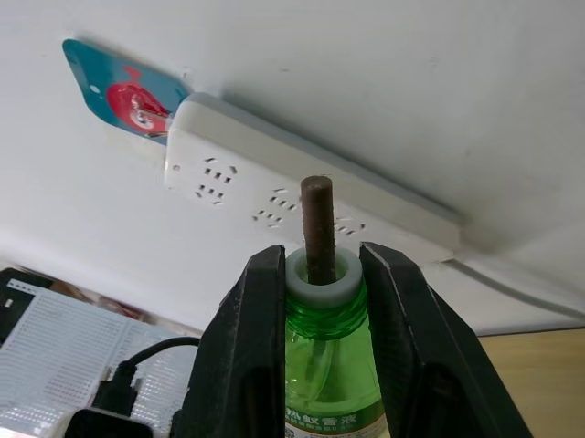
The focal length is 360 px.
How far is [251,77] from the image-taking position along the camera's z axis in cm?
18.4

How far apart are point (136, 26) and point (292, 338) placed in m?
0.168

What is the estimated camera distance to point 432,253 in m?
0.224

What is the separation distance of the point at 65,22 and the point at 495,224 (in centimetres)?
28.0

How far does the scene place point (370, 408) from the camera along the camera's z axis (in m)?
0.094

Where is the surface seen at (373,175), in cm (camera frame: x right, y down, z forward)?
(4.6, -2.3, 20.3)

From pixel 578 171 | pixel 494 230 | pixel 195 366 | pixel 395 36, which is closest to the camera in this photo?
pixel 195 366

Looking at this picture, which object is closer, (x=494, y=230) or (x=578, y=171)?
(x=578, y=171)

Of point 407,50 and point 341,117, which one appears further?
point 341,117

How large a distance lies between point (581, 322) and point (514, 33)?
312 mm

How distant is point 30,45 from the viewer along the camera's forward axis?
8.10 inches

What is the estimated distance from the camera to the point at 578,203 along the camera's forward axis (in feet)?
0.639

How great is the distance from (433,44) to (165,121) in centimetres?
16.6

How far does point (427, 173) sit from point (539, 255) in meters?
0.120

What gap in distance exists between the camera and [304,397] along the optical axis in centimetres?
9.5

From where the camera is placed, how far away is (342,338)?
0.090m

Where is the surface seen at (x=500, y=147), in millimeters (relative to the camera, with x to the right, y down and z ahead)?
(104, -35, 176)

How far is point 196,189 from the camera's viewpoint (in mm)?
238

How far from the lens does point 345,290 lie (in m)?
0.084

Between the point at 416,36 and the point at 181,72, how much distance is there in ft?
0.397

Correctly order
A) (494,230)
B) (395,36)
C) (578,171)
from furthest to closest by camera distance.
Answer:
1. (494,230)
2. (578,171)
3. (395,36)

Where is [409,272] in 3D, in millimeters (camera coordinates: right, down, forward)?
(26, 12, 79)

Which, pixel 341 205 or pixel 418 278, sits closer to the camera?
pixel 418 278
